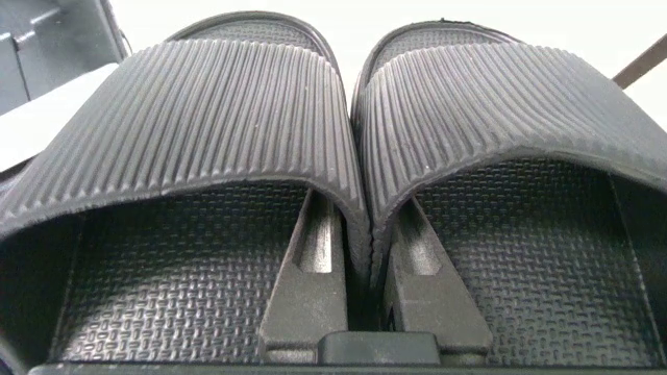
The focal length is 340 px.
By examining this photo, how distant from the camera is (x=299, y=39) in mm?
144

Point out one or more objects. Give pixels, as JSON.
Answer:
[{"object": "black ribbed rubber slippers", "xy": [240, 115]}]
